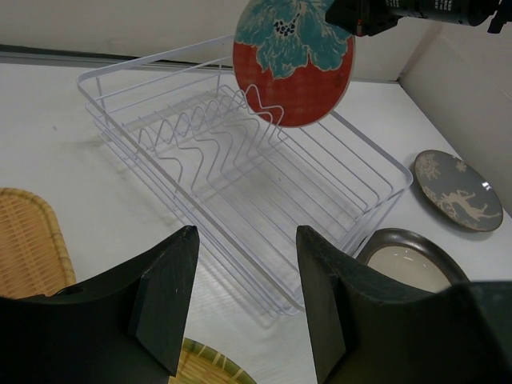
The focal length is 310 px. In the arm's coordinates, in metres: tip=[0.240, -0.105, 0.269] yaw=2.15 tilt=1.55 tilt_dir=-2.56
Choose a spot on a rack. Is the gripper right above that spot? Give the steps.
Rack: pixel (242, 178)
Spot straight below the gripper: (185, 350)
Offset right in the picture ≈ 0.058 m
Offset up in the picture ≈ 0.271 m
Picture right, in the arm's axes = (cos(yaw), sin(yaw)) = (cos(2.15), sin(2.15)) = (-0.547, 0.837)
Picture up, in the arm's axes = (-sin(yaw), cos(yaw)) = (-0.837, -0.547)
Move = offset right × picture right + offset up × picture up = 0.058 × (-0.547, 0.837) + 0.271 × (-0.837, -0.547) = (-0.259, -0.100) m
Goal = tip + move = (0.240, -0.105) + (-0.259, -0.100) = (-0.019, -0.205) m
Distance to move = √((-0.259)² + (-0.100)²) = 0.278 m
Lined up (within 0.02 m)? 0.278 ≥ 0.02, so no
